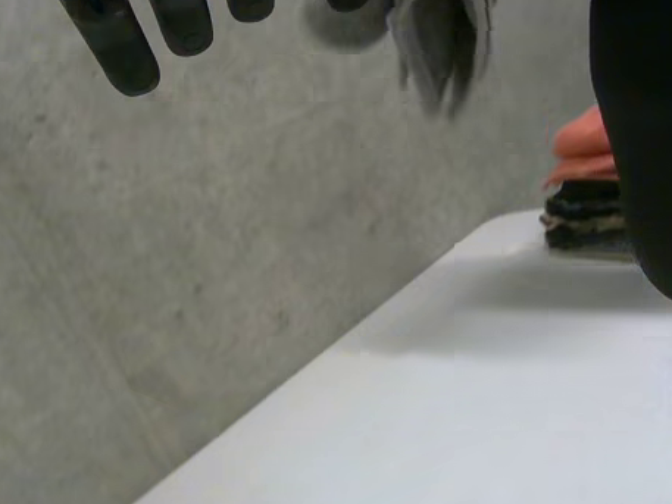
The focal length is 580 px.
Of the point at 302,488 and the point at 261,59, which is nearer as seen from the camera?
the point at 302,488

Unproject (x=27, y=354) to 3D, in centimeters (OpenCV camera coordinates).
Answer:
(-32.5, 10.8, 62.6)

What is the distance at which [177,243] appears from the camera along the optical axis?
0.72m

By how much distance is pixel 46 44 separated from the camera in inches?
25.57

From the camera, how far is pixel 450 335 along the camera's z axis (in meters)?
0.66

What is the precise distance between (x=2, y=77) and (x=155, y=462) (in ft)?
1.52

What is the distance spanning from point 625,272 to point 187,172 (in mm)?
522

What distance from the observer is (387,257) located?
890mm

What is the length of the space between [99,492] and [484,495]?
45.3cm

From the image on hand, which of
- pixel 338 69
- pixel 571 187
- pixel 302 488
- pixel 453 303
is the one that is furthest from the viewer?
pixel 338 69

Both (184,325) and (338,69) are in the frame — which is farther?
(338,69)

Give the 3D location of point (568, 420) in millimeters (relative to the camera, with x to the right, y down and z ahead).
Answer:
(174, 127, 430)

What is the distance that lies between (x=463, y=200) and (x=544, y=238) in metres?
0.22

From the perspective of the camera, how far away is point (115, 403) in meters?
0.67

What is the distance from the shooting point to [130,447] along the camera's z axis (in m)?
0.68

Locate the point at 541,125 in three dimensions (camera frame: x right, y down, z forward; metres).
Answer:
(0.409, -0.251, 1.115)

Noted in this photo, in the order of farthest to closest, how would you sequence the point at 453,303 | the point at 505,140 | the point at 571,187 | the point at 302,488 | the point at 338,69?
the point at 505,140
the point at 338,69
the point at 453,303
the point at 571,187
the point at 302,488

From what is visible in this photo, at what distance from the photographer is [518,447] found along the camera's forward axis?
1.413ft

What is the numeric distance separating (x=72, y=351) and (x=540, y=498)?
0.50m

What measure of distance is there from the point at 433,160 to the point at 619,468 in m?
0.65

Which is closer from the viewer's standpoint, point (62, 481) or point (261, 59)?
point (62, 481)

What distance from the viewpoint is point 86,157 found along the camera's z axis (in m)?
0.67

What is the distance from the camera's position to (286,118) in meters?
0.81
